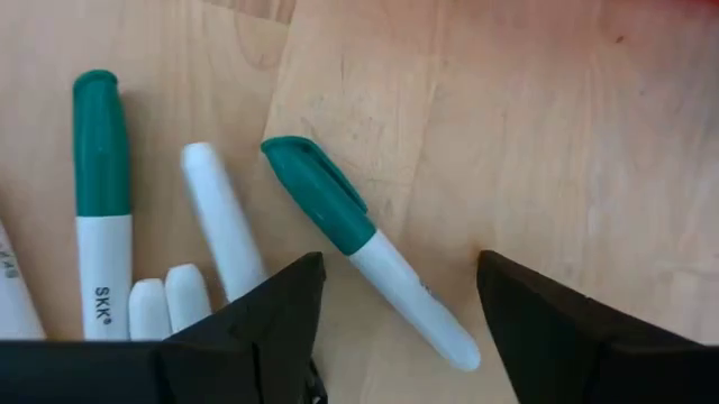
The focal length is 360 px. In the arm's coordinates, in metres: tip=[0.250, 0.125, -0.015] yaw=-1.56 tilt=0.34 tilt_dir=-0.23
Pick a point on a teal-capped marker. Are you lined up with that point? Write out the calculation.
Teal-capped marker: pixel (365, 249)
Going straight down, the gripper lands at: (396, 265)
Error right in the picture ≈ -0.010 m
Error up in the picture ≈ 0.007 m
Picture right, in the arm's axes = (cos(yaw), sin(yaw)) = (cos(-1.56), sin(-1.56)) = (0.011, -1.000)
Picture up, in the arm's axes = (-sin(yaw), cos(yaw)) = (1.000, 0.011)
Move = error right × picture right + error up × picture up = -0.010 × (0.011, -1.000) + 0.007 × (1.000, 0.011) = (0.007, 0.010) m
New position = tip + move = (0.250, 0.125) + (0.007, 0.010) = (0.257, 0.135) m
Distance to move = √(0.007² + 0.010²) = 0.012 m
Lined up (within 0.02 m)? 0.012 < 0.02, so yes
